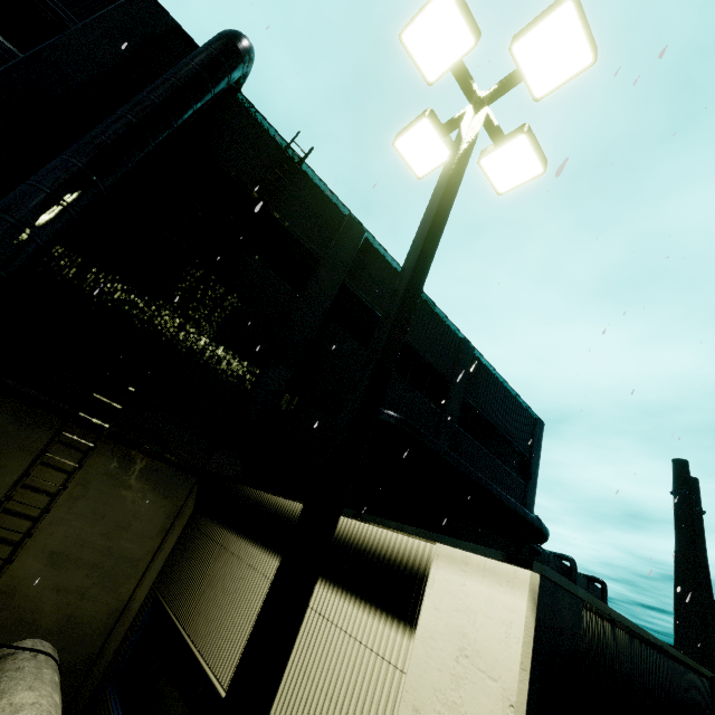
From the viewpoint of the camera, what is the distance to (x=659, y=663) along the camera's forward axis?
506 centimetres

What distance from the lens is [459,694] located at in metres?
2.69

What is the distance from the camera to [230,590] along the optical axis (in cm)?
573

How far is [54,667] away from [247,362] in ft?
22.0

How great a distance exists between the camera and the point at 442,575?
3277mm

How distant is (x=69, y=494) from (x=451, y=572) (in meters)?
7.88

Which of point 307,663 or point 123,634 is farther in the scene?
point 123,634

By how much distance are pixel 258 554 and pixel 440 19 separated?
7563 mm

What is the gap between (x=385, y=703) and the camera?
3.21 m

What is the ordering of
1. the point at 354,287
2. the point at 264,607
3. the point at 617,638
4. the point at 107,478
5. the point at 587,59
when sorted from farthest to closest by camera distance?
1. the point at 354,287
2. the point at 107,478
3. the point at 617,638
4. the point at 587,59
5. the point at 264,607

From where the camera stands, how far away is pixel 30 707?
165 inches

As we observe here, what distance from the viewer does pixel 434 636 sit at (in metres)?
3.04

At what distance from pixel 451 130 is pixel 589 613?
604cm

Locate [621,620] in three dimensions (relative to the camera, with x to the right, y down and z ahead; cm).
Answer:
(269, 268, 364)

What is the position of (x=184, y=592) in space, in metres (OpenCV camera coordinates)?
(-3.21, 4.37, 6.65)

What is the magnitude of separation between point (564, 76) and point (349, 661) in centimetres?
670

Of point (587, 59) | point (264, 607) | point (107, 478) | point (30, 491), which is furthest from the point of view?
point (107, 478)

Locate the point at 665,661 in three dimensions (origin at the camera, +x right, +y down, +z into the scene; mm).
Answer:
(4503, 4454, 5230)

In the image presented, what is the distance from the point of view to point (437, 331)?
16188 millimetres

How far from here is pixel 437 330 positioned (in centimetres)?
1620

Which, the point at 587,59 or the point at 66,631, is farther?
the point at 66,631

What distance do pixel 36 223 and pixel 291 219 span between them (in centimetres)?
685

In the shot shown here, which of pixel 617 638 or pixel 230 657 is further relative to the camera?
pixel 230 657
